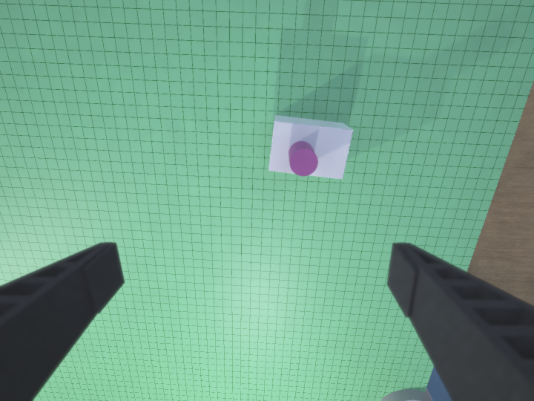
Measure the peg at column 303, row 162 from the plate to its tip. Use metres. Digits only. 0.034
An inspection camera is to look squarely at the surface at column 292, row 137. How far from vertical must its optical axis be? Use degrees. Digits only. 1
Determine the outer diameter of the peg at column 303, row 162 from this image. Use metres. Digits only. 0.024
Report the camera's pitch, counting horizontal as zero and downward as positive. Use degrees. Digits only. 68
